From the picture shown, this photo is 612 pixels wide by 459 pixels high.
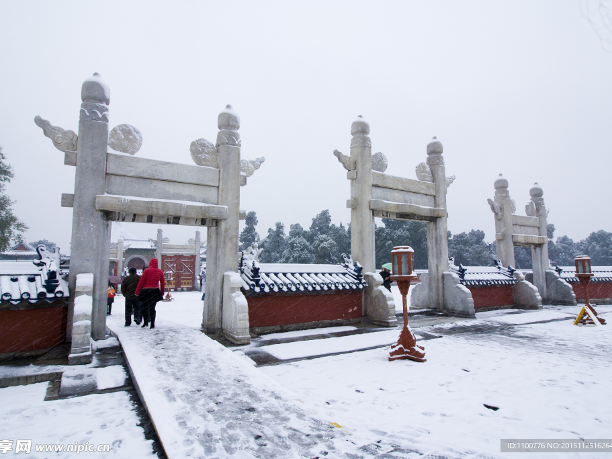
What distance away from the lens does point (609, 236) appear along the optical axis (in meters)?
48.5

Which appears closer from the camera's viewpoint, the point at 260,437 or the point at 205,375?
the point at 260,437

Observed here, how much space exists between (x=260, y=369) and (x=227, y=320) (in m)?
1.93

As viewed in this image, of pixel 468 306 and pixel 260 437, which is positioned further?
pixel 468 306

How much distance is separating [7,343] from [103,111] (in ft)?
12.5

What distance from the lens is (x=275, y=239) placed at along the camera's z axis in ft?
128

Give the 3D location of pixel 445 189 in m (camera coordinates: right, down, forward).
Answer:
(3.98, -1.14, 9.70)

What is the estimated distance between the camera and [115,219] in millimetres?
6032

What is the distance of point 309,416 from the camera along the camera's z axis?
2.89m

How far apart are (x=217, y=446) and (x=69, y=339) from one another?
4.24m

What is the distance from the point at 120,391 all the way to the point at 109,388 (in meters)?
0.16

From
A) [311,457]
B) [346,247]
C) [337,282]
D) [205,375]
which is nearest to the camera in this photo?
[311,457]

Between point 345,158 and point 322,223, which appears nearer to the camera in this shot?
point 345,158

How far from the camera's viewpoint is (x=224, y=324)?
20.6 ft

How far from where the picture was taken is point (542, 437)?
258cm

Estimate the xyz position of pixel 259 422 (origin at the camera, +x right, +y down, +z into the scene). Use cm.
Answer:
(-37, 157, 281)

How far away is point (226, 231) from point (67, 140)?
2.97 metres

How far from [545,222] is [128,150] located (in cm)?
1335

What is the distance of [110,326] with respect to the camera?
729cm

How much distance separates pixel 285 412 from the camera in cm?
299

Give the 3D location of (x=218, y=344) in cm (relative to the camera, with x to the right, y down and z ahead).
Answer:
(-128, 170, 511)

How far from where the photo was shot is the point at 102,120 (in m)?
5.89

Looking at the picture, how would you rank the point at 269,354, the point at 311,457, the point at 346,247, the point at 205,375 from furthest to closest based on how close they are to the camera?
the point at 346,247
the point at 269,354
the point at 205,375
the point at 311,457
